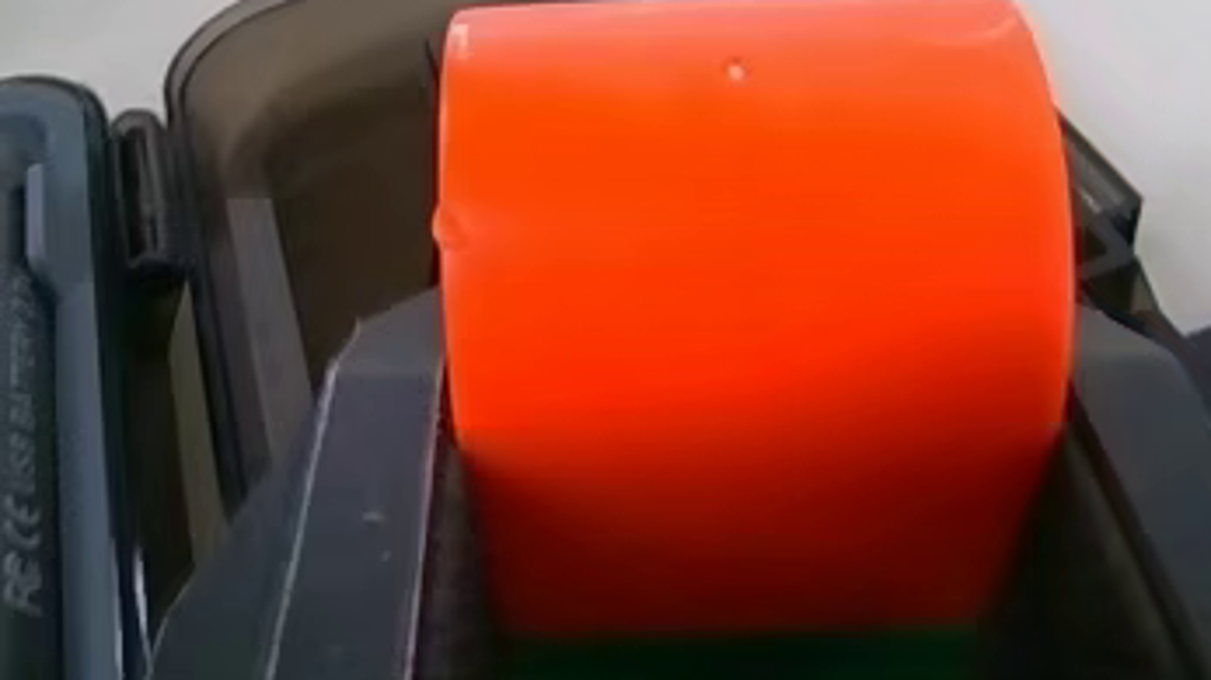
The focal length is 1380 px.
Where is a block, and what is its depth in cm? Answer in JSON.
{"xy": [755, 305], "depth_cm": 6.7}
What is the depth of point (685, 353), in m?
0.068
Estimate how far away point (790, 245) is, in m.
0.068
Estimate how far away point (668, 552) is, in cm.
7.3
